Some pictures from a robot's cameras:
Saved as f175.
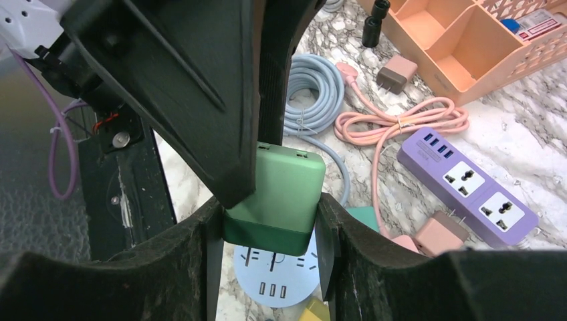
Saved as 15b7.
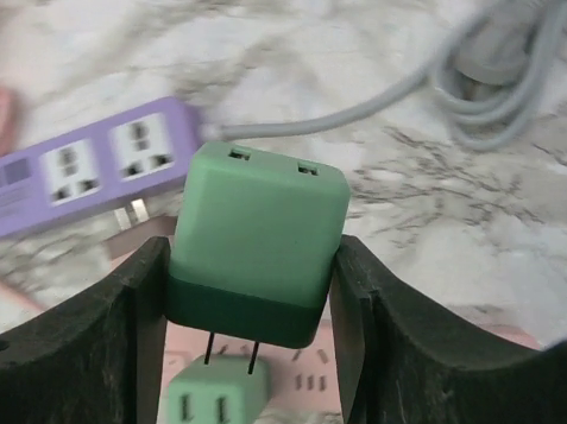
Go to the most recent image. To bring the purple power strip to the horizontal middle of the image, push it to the right.
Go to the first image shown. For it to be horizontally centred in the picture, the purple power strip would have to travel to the left.
